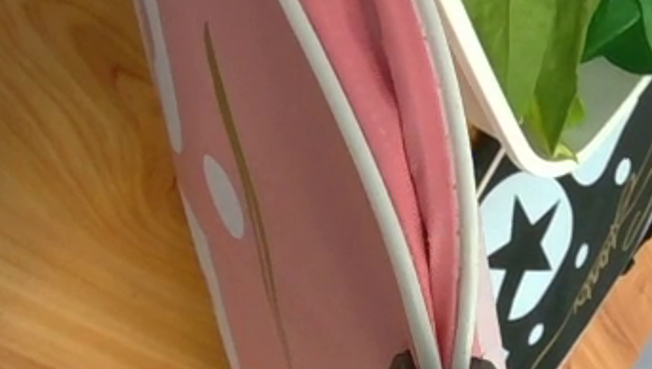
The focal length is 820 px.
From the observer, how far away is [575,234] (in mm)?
529

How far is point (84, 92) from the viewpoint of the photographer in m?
0.305

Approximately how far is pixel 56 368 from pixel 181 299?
5.7 centimetres

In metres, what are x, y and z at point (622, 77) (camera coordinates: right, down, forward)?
(0.157, -0.057, 0.423)

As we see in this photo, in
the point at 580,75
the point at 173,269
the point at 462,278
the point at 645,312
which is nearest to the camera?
the point at 462,278

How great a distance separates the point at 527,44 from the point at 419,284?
23.7cm

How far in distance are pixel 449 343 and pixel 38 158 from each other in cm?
21.0

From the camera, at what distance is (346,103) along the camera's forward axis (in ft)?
0.457

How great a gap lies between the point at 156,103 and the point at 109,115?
0.062 feet

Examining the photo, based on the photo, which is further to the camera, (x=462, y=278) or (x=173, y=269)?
(x=173, y=269)

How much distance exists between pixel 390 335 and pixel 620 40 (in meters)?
0.287

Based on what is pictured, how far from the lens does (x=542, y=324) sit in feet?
1.774

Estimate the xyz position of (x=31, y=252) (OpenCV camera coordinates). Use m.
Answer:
(-0.102, 0.025, 0.308)

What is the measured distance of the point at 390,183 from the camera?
0.448ft

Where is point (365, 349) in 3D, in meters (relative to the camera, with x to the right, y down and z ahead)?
(0.008, 0.032, 0.157)

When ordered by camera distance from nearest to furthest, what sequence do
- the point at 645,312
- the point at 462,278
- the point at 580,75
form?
the point at 462,278 < the point at 580,75 < the point at 645,312

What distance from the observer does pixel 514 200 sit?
1.539 ft

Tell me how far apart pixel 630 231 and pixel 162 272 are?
0.383 meters

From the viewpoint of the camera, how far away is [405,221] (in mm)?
135

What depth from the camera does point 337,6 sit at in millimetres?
143

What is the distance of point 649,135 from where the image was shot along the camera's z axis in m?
0.565
